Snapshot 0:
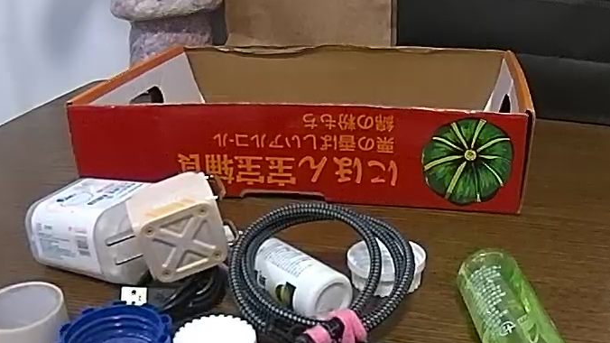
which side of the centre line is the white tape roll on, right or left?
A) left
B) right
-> A) left
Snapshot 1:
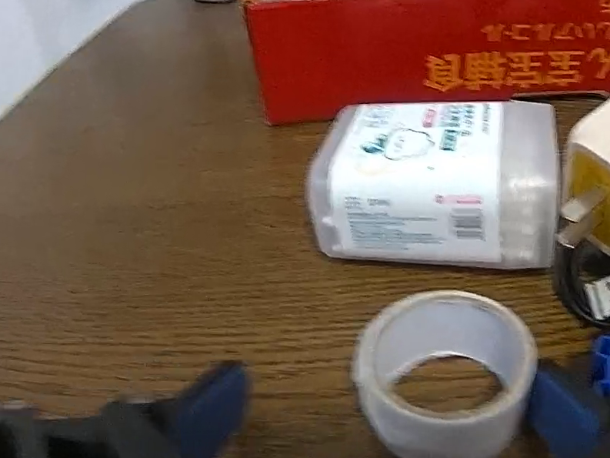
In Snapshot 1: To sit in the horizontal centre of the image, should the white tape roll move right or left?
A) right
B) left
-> B) left
